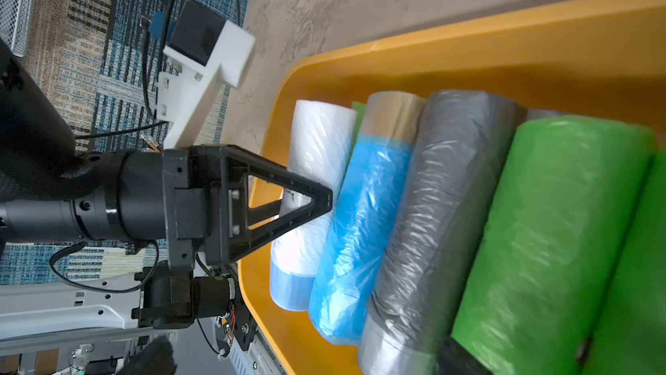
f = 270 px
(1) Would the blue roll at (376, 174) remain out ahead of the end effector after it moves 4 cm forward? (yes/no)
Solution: Yes
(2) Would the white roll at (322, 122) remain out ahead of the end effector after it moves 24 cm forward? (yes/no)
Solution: No
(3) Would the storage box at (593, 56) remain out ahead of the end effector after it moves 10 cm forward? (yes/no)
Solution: No
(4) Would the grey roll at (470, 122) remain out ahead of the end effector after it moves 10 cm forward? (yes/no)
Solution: No
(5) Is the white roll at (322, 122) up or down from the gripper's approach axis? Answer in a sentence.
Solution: To aim directly at the white roll at (322, 122), the end effector must shift, in its own frame, up.
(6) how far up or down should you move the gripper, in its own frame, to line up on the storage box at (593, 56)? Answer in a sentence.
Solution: The gripper's vertical error to the storage box at (593, 56), expressed in its own frame, is 8.6 cm up.
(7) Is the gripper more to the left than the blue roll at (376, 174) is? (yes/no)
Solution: Yes
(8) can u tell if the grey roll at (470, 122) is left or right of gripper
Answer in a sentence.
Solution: From the hand's current position, the grey roll at (470, 122) is to the right.
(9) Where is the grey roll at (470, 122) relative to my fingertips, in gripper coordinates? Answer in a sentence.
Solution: The fingertips will meet the grey roll at (470, 122) after a gripper-frame move of 7.7 cm right, 6.1 cm up and 6.6 cm forward.
